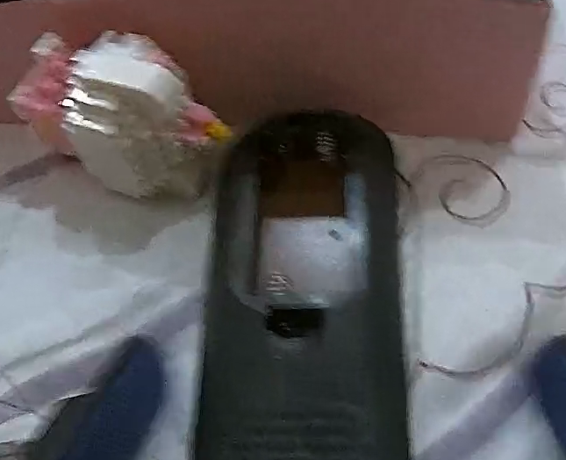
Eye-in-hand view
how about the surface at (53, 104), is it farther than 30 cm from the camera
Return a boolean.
False

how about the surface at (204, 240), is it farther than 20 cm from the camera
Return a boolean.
False

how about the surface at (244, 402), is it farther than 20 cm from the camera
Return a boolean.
False

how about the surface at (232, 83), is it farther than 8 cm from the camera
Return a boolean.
True

